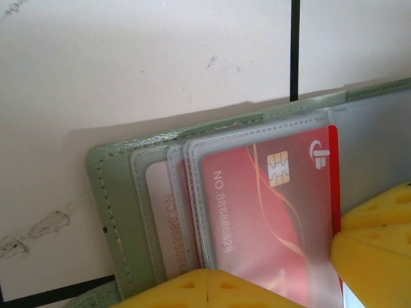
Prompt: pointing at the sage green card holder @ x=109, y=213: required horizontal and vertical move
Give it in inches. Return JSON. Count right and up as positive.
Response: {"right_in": -1.1, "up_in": 1.1}

